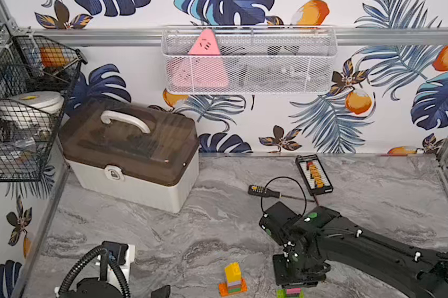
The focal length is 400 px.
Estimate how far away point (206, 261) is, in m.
1.003
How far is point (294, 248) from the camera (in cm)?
67.8
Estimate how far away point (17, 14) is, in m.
0.924
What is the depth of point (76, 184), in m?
1.138
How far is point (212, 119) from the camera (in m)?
1.175
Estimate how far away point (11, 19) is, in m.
0.923
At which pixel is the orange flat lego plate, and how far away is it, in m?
(223, 290), 0.941 m
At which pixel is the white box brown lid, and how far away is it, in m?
(138, 152), 0.995 m
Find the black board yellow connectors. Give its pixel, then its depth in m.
(313, 172), 1.170 m
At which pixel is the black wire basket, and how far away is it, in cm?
(5, 114), 81.5 cm
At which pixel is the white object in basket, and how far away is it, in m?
(34, 108), 0.811 m
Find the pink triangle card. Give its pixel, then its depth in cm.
(202, 69), 88.4 cm
